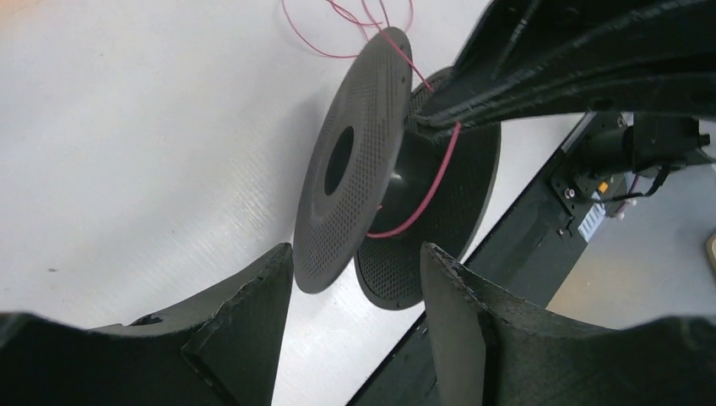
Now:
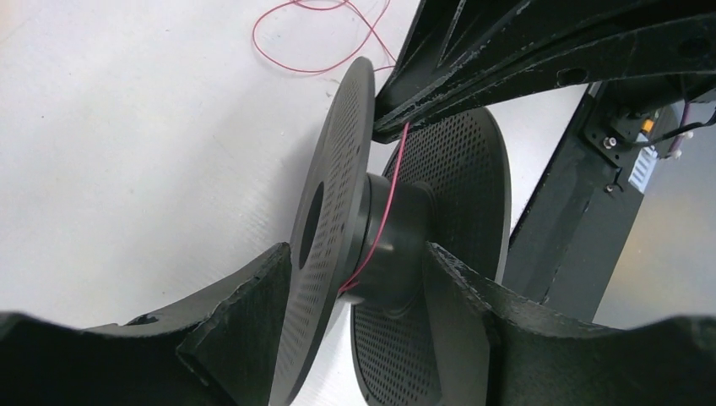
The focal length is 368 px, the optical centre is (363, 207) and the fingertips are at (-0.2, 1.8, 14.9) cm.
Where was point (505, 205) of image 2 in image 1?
[478, 219]
